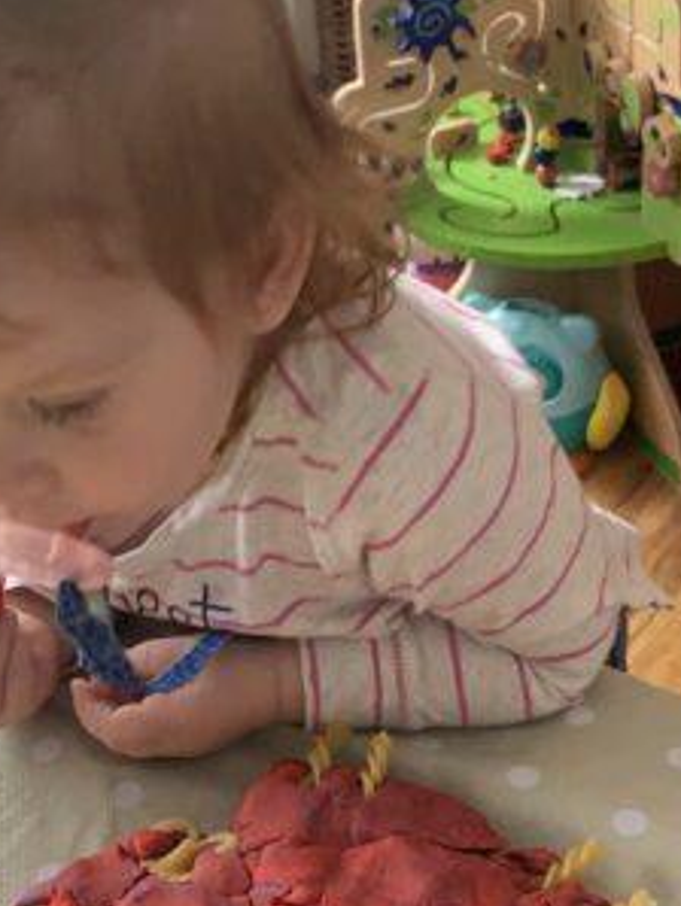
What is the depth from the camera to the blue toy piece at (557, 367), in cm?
163.3
